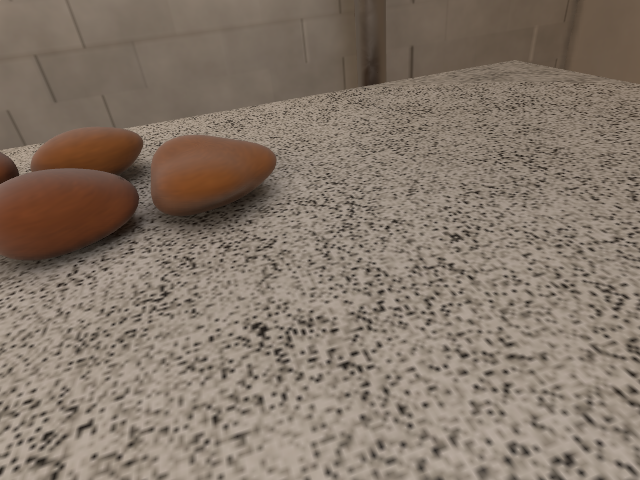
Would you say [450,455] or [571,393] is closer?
[450,455]

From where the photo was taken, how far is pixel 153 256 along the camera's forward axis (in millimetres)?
449

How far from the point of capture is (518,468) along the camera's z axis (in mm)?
227

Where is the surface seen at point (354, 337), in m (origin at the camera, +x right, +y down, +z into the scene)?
(0.027, 0.077, 0.321)

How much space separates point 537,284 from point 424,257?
10.0cm

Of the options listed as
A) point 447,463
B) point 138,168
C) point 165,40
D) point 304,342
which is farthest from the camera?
point 165,40

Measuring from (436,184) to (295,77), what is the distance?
4.008ft

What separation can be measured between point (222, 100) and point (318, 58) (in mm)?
406

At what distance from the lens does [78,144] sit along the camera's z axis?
1.849ft

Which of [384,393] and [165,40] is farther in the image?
[165,40]

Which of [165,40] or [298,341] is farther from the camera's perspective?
[165,40]

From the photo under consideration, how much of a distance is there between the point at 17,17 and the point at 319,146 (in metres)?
1.210

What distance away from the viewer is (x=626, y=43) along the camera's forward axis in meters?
1.624

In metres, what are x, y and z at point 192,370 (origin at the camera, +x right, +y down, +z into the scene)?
(-0.097, 0.099, 0.308)

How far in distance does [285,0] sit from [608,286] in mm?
1465

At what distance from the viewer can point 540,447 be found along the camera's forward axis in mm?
235

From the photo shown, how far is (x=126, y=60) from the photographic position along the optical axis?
54.81 inches

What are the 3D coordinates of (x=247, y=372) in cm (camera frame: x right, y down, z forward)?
(-5.4, 9.9, 30.2)

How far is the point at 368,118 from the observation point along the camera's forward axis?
79.6cm

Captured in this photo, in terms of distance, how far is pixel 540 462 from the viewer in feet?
0.750

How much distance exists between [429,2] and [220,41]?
83.0 centimetres

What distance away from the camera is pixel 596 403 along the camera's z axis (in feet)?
0.836

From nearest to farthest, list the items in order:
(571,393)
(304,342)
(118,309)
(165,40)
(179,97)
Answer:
(571,393) → (304,342) → (118,309) → (165,40) → (179,97)
